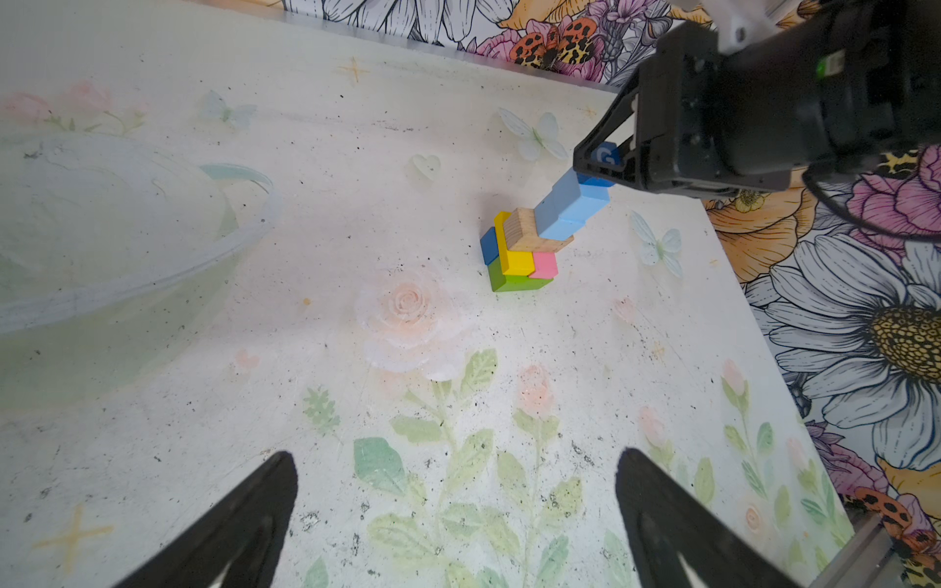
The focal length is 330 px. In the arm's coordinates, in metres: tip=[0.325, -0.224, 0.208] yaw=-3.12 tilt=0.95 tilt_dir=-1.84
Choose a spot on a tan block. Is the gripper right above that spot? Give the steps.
Tan block: at (527, 232)
Spot straight below the gripper: (363, 455)
Offset right in the picture: about 0.118 m
Offset up in the picture: about 0.172 m
Picture right, in the arm's axes = (cos(yaw), sin(yaw)) = (cos(-3.12), sin(-3.12)) = (-1.000, -0.022)
Picture up, in the arm's axes = (-sin(yaw), cos(yaw)) = (0.022, -1.000)
Move = offset right * picture right + offset up * picture up = 0.118 * (-1.000, -0.022) + 0.172 * (0.022, -1.000) = (-0.114, -0.175) m
Goal = tip + move = (0.325, -0.224) + (-0.114, -0.175) = (0.211, -0.399) m
Length of the move = sqrt((-0.114)^2 + (-0.175)^2) = 0.209 m
Lined up (within 0.02 m)? 0.209 >= 0.02, so no
